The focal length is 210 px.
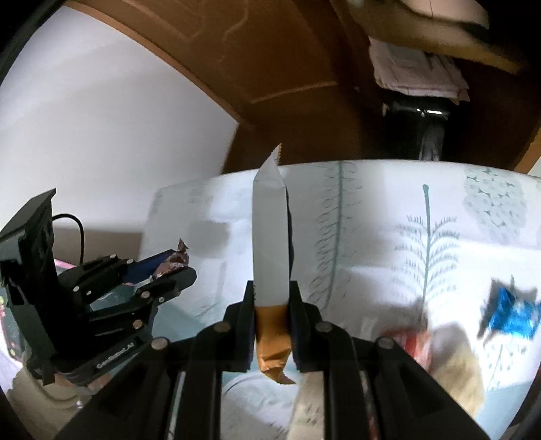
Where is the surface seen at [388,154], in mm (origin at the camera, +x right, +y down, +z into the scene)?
(535, -360, 790)

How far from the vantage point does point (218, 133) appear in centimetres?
114.9

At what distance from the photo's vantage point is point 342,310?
0.163 metres

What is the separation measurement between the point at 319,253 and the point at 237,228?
106mm

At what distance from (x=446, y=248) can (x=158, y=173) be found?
3.517ft

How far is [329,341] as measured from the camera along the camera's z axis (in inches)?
2.67

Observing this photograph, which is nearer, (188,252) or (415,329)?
(415,329)

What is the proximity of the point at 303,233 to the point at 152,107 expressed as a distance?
103.4 cm

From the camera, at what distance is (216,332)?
0.244ft

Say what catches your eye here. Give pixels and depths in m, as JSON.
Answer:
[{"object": "white-and-orange snack packet", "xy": [270, 244], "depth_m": 0.099}]

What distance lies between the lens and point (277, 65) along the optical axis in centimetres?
75.4

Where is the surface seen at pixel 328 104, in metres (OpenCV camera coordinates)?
(0.317, -0.712, 0.951)

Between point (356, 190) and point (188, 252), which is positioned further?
point (188, 252)

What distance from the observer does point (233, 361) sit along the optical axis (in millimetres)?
64

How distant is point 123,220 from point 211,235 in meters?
0.770

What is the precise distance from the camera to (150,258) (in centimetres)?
16.5

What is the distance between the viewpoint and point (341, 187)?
190 millimetres

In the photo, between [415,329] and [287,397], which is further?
[287,397]
